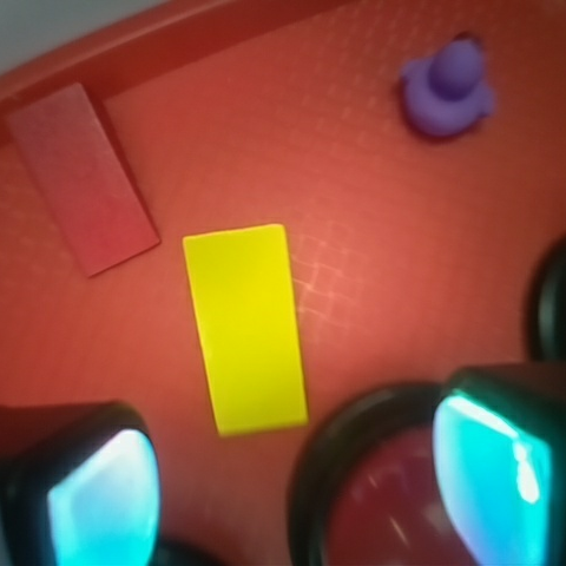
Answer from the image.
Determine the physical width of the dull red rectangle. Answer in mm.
29 millimeters

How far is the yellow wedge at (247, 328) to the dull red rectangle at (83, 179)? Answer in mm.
79 millimeters

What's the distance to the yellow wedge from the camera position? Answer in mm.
121 millimeters

